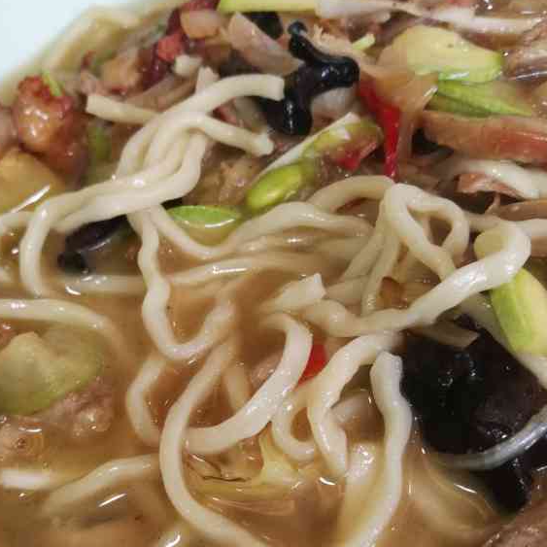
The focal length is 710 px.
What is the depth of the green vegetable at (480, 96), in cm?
19.3
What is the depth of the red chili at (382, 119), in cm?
15.1
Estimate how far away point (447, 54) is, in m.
0.194
